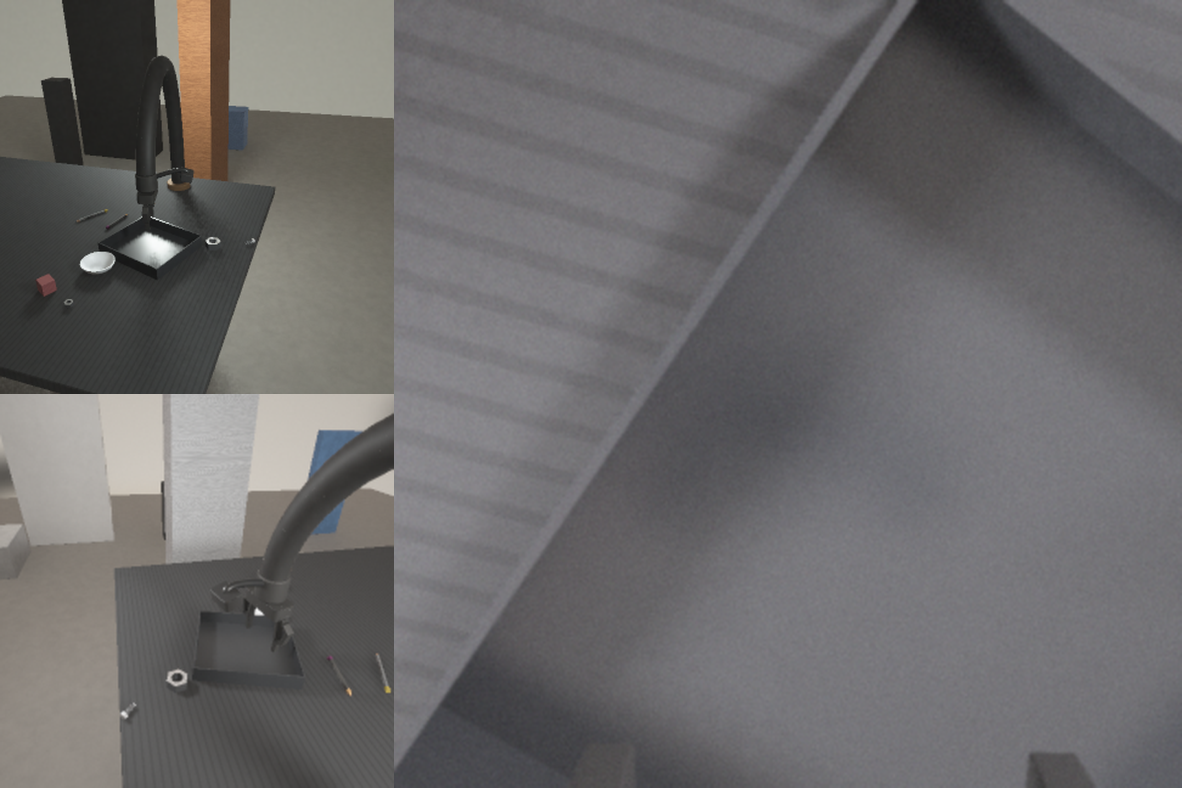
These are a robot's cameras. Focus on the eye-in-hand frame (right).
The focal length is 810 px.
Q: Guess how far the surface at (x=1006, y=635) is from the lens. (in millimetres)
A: I'd estimate 219 mm.
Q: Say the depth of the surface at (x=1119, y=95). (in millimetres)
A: I'd estimate 156 mm.
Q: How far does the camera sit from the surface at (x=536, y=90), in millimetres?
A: It's roughly 185 mm from the lens.
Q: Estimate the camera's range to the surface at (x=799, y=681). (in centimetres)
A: 22.1 cm or so.
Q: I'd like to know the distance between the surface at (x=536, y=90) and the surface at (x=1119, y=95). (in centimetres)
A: Just about 12.5 cm.
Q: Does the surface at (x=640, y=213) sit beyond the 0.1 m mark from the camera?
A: Yes.
